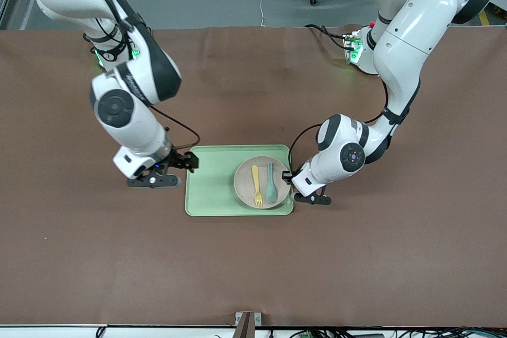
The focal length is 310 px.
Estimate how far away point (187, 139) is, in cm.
119.9
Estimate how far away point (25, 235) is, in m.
1.074
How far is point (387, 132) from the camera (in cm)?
79.3
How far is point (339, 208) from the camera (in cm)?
109.0
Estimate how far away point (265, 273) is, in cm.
101.6
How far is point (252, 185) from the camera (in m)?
1.101
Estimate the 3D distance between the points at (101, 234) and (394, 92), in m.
1.004
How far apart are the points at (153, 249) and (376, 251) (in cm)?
75.2
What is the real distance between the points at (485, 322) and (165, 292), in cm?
100.0
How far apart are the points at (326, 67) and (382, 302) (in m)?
0.916
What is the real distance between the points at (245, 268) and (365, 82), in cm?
87.6
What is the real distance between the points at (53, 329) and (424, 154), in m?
1.405
